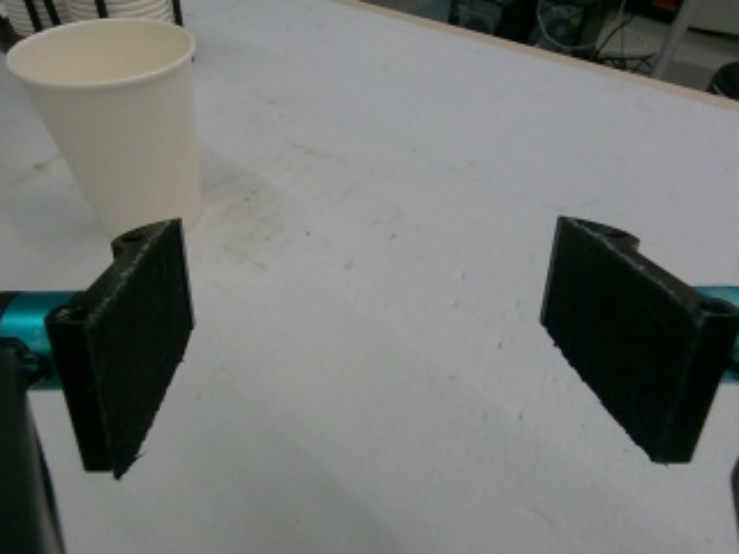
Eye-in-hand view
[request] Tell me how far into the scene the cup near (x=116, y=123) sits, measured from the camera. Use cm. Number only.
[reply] 19.9
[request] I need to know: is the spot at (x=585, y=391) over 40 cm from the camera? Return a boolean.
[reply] False
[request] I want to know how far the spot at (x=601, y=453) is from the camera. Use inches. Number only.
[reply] 7.4
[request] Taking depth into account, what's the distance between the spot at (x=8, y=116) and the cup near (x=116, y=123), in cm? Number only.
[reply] 21.0
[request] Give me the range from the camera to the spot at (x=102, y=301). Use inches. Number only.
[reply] 2.8
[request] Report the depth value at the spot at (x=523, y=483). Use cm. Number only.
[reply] 17.8
